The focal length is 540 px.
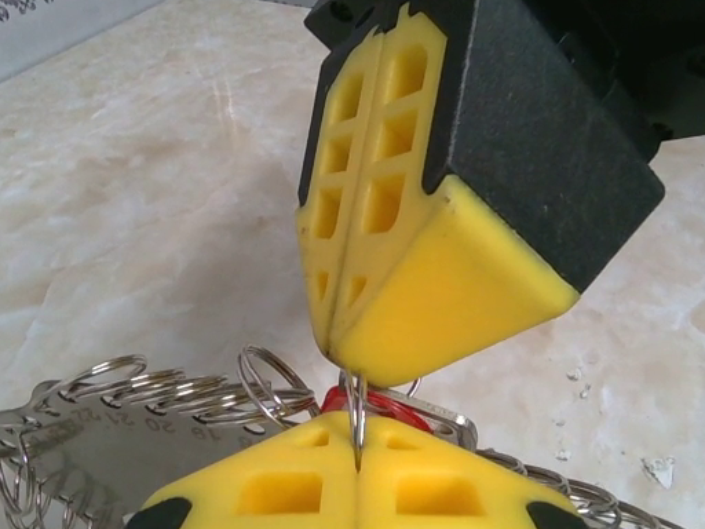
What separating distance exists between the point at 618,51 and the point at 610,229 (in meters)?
0.037

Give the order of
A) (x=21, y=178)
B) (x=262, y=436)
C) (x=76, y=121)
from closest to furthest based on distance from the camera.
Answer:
(x=262, y=436) → (x=21, y=178) → (x=76, y=121)

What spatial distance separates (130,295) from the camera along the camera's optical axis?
32.5 cm

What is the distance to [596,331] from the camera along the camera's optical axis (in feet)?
0.998

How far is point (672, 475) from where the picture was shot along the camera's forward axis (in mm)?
246

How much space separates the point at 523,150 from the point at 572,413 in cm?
22.2

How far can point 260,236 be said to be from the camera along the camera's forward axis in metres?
0.362

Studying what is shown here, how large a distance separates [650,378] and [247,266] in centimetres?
23.7

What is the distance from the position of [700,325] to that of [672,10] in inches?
10.64

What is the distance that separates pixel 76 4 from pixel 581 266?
0.703 metres

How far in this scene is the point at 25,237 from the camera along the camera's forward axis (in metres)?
0.360

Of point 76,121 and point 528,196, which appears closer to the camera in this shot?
point 528,196

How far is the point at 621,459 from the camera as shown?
252mm

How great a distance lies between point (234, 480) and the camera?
7.0 cm

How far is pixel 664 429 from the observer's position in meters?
0.262

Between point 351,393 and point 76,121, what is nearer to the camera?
point 351,393

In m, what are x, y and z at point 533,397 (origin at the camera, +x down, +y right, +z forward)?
(0.067, 0.092, 0.275)

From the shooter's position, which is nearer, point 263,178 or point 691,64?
point 691,64

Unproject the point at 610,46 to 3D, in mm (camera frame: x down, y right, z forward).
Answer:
(-42, 50, 102)

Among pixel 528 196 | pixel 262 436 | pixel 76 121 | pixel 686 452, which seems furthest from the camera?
pixel 76 121

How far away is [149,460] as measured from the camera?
0.416 feet

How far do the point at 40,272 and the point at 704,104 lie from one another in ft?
1.165

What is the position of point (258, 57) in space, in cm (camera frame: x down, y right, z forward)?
(-21.9, -10.0, 56.4)
